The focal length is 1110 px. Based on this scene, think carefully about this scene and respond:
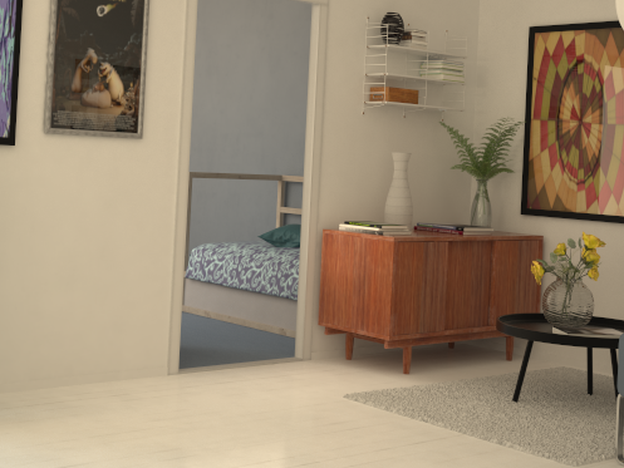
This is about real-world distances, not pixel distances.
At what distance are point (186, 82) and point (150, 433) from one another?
1.87 metres

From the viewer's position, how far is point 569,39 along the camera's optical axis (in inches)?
254

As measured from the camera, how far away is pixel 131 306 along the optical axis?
214 inches

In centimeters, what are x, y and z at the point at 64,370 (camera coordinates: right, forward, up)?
(-115, 522, -63)

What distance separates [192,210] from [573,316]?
15.0 ft

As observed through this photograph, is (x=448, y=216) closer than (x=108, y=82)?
No

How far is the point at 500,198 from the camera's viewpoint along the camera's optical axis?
6.88m

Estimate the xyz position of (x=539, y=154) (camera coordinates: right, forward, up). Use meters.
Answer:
(1.35, 6.63, 0.47)

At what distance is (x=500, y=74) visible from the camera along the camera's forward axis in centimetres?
686

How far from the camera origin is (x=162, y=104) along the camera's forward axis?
17.8ft

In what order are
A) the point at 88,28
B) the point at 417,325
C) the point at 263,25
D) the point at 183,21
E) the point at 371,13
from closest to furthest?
the point at 88,28, the point at 183,21, the point at 417,325, the point at 371,13, the point at 263,25

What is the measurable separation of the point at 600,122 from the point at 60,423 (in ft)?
11.4

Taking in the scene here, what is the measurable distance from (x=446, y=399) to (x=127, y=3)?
2.40m

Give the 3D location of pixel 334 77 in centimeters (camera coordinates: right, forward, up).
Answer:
(13, 619, 88)

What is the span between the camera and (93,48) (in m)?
5.14

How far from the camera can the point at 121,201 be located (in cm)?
533

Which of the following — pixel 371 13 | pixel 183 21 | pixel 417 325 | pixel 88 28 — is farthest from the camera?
pixel 371 13

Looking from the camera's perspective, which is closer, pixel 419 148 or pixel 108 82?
pixel 108 82

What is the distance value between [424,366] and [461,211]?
121 centimetres

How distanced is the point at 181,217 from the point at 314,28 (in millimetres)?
1356

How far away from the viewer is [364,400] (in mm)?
5205

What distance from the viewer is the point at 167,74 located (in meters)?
5.44

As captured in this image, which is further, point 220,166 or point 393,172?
point 220,166
